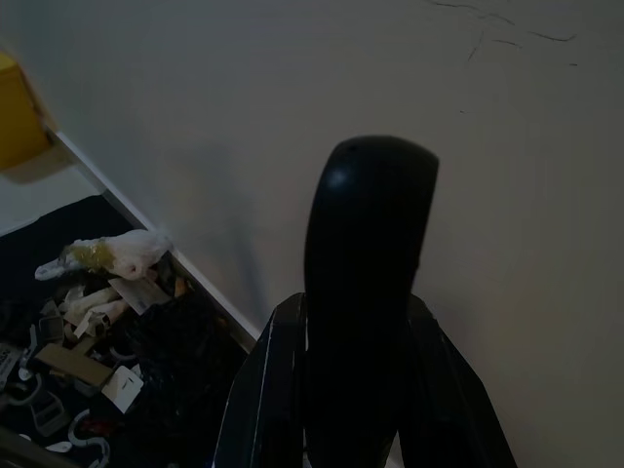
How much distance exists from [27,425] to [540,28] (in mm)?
886

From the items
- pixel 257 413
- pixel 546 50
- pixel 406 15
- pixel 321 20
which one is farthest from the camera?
pixel 321 20

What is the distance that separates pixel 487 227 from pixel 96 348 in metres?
0.77

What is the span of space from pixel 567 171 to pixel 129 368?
30.90 inches

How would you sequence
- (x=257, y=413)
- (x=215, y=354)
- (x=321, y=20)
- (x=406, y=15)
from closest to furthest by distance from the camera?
(x=257, y=413), (x=406, y=15), (x=321, y=20), (x=215, y=354)

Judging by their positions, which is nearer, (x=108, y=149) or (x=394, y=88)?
(x=394, y=88)

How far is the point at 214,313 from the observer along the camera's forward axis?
0.77 m

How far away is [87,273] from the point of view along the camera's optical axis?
78.9 cm

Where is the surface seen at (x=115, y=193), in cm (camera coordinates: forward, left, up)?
(97.2, 49.3, 9.0)

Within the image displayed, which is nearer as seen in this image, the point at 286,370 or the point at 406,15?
the point at 286,370

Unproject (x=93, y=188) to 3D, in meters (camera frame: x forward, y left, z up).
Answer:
(1.090, 0.615, 0.115)

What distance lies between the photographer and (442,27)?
0.21m

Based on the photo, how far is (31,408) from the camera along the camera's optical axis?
68.9cm

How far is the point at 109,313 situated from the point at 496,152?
2.493 ft

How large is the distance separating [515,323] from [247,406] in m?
0.27

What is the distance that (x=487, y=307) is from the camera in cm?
28.8

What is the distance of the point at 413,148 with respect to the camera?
6.7cm

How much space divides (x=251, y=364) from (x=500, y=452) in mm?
44

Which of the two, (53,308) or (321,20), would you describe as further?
(53,308)

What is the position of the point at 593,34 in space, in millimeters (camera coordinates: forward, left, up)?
(169, -120, 84)

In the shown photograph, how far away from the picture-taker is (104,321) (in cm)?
75.4

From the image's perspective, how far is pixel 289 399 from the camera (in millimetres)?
63

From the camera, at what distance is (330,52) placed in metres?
0.28
